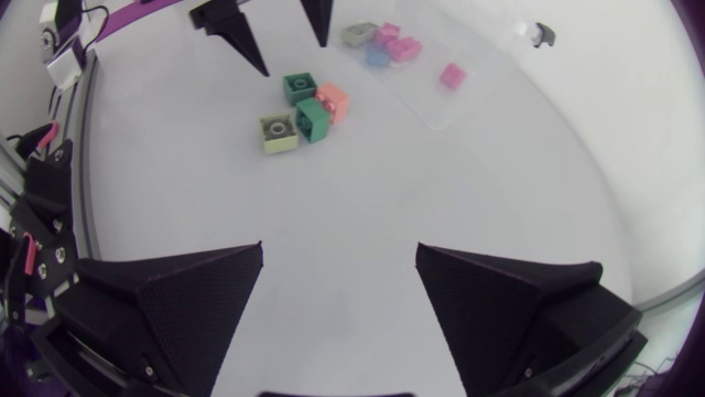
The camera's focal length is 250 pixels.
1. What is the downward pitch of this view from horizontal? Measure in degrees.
62
